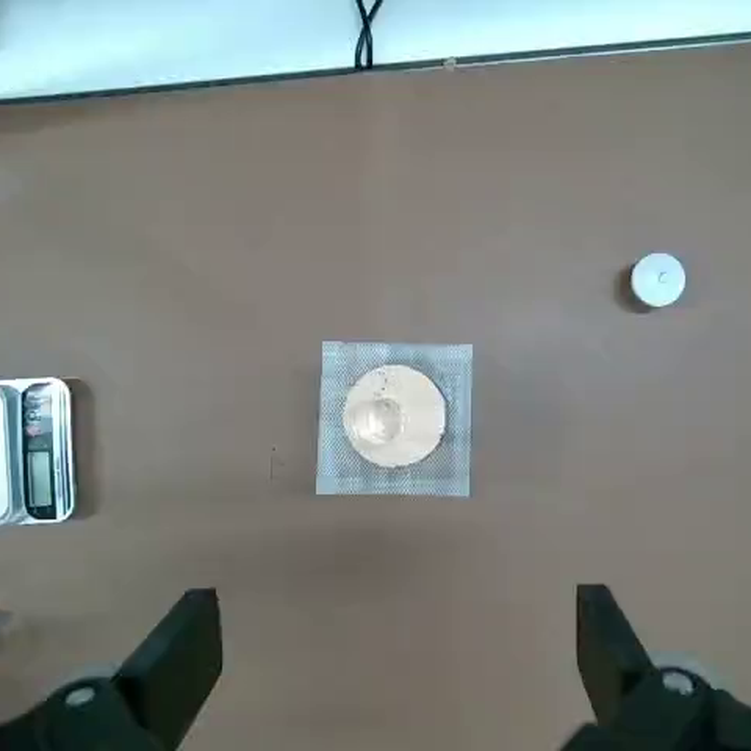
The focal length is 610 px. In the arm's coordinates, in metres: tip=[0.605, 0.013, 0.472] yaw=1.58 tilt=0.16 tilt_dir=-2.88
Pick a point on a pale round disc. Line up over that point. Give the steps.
Pale round disc: pixel (395, 407)
Where the gripper would land: (446, 462)
Offset right in the picture ≈ -0.041 m
Offset up in the picture ≈ 0.045 m
Picture right, in the arm's axes = (cos(yaw), sin(yaw)) = (cos(1.58), sin(1.58)) = (-0.009, 1.000)
Picture up, in the arm's axes = (-sin(yaw), cos(yaw)) = (-1.000, -0.009)
Move = offset right · picture right + offset up · picture up = -0.041 · (-0.009, 1.000) + 0.045 · (-1.000, -0.009) = (-0.045, -0.041) m
New position = tip + move = (0.605, 0.013) + (-0.045, -0.041) = (0.560, -0.028) m
Distance to move = √((-0.045)² + (-0.041)²) = 0.061 m
Lined up already (within 0.02 m)? 0.061 ≥ 0.02, so no
